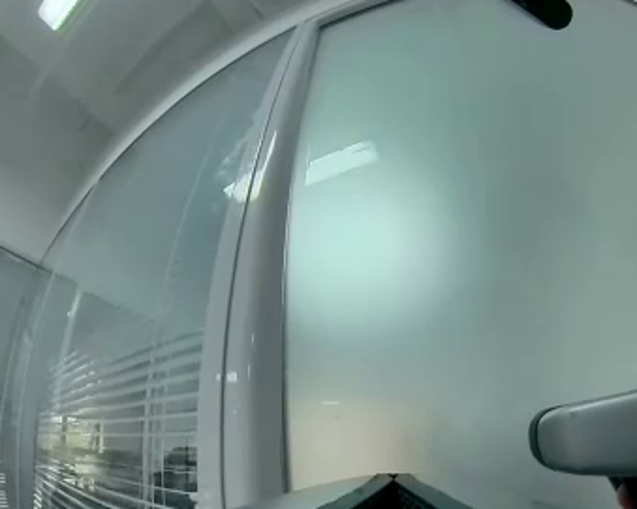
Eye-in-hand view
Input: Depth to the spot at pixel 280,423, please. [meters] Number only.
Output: 0.228
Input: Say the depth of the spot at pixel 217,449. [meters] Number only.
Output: 0.207
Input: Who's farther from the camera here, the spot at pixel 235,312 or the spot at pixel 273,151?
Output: spot at pixel 273,151
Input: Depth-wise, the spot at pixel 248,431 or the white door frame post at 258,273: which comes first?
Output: spot at pixel 248,431
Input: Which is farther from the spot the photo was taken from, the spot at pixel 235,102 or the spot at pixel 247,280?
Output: spot at pixel 235,102
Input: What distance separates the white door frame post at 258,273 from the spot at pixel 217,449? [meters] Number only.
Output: 0.172
